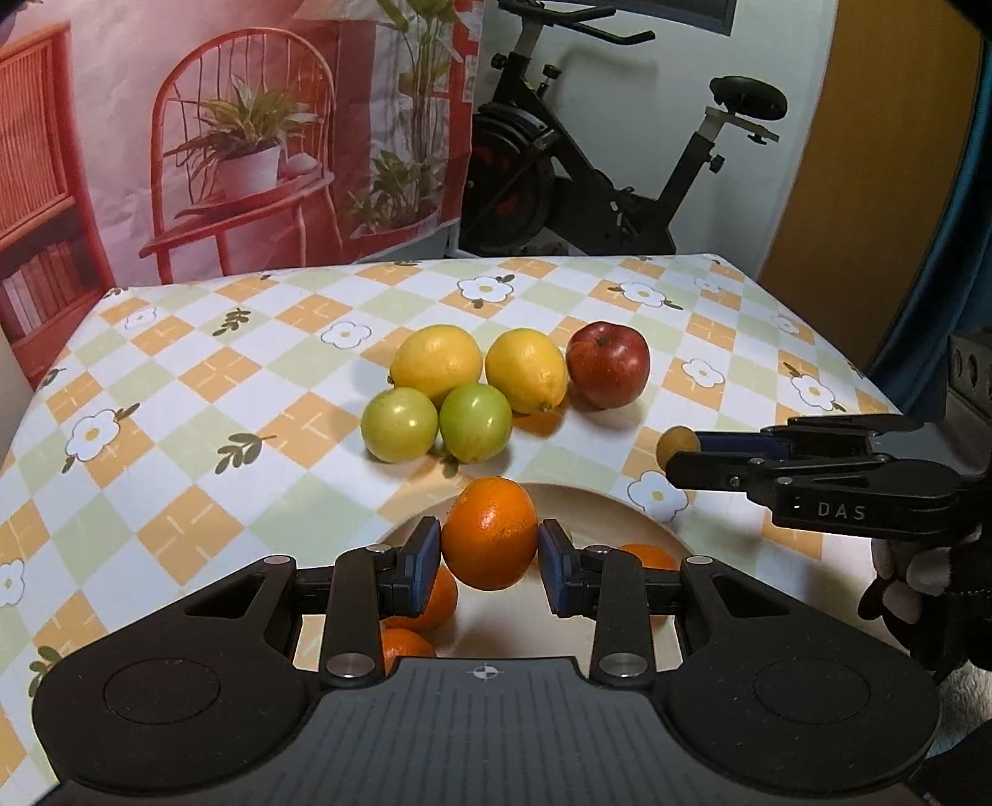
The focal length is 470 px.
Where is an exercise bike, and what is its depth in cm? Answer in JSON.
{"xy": [514, 194], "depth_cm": 130.1}
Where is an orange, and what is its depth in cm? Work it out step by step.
Location: (490, 527)
Endpoints: (466, 584), (516, 484)
Apparent size = √((516 - 466)² + (584 - 484)²) = 112 px
True size ≈ 3.8 cm
Distance = focal length × true size / apparent size = 470 × 3.8 / 112 = 15.9 cm
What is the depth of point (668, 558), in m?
0.217
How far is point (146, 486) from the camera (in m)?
0.247
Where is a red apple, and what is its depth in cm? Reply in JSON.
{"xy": [607, 356], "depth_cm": 30.6}
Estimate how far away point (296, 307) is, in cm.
41.1
